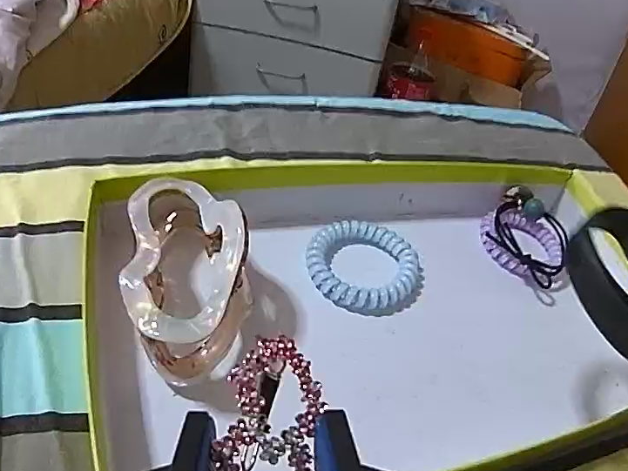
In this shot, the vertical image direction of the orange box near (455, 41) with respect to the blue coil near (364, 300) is up.
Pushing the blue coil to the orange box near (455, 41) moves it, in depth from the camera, farther
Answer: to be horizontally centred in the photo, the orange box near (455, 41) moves left.
